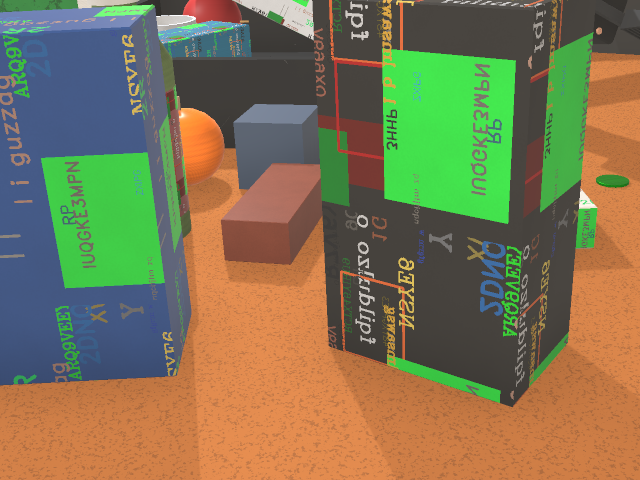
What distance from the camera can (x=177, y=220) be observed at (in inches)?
16.55

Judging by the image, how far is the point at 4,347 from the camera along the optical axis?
1.271 feet

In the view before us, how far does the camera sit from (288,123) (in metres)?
0.60

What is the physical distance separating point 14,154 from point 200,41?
45.8 centimetres

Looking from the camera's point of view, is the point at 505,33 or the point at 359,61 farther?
the point at 359,61

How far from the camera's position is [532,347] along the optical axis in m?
0.37

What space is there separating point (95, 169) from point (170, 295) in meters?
0.07

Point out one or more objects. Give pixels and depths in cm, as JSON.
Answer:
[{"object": "coin", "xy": [612, 181], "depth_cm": 60.1}, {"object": "block", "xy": [274, 215], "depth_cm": 50.3}]

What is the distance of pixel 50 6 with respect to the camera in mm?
3061

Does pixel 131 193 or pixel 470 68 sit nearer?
pixel 470 68

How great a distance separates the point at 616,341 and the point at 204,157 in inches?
12.73

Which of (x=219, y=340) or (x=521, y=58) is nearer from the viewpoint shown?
(x=521, y=58)

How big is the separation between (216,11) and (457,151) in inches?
27.09

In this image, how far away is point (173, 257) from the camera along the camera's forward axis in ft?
1.32

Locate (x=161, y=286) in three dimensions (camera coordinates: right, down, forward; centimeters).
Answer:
(-7.0, 2.1, 37.7)

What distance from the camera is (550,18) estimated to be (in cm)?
30.8

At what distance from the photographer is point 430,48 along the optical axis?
324mm

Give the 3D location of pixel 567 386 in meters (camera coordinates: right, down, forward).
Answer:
(0.109, 0.064, 0.375)
